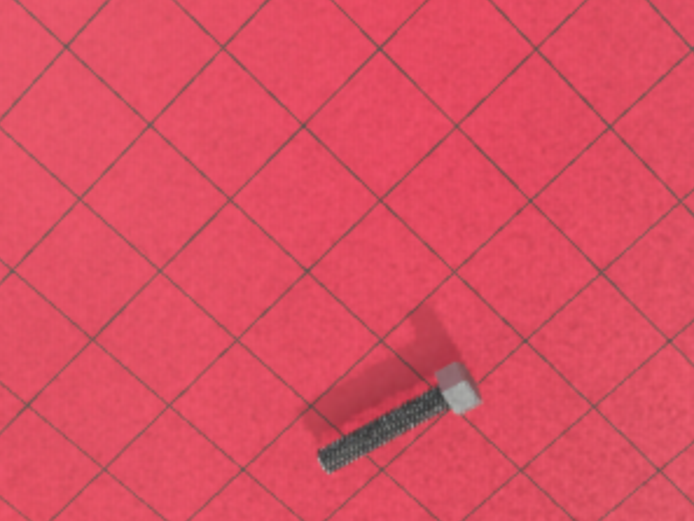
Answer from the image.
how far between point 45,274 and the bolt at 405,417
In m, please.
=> I get 0.077 metres.
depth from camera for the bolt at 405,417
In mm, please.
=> Around 253 millimetres.
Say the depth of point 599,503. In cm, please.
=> 26.4 centimetres, roughly.
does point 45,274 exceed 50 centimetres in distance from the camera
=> no
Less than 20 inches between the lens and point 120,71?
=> yes
